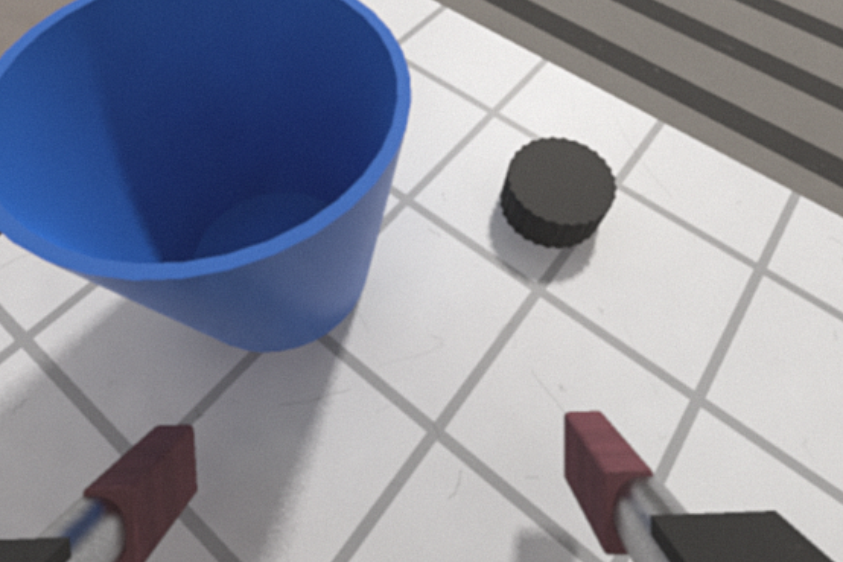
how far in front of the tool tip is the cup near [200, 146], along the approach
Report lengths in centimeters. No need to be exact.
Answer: Estimated 4 centimeters.
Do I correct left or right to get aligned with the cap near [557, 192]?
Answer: Right!
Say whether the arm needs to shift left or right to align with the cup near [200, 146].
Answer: Left for the cup near [200, 146].
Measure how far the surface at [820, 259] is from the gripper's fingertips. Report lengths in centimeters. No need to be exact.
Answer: I estimate 17 centimeters.
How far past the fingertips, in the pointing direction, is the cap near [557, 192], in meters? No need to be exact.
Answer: 0.05 meters in the pointing direction.
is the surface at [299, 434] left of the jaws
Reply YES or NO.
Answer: YES
